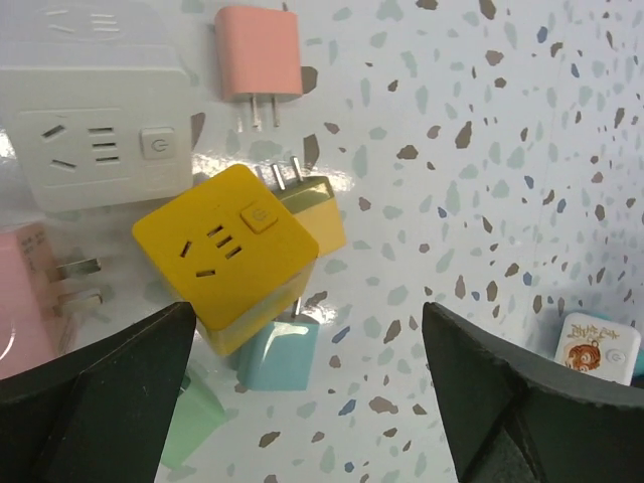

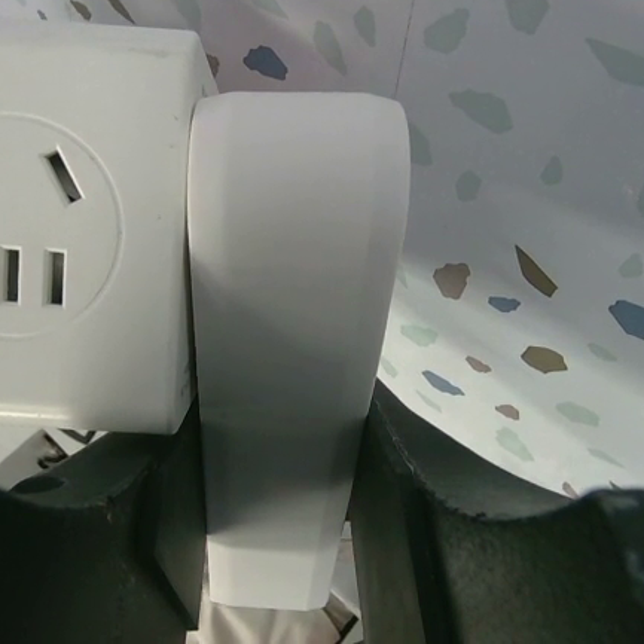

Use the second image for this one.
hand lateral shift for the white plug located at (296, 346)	0.3 centimetres right.
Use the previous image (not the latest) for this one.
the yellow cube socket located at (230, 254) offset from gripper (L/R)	3.1 centimetres left.
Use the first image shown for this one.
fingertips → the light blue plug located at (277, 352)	9.1 centimetres.
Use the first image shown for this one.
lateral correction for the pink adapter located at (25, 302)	10.2 centimetres left.
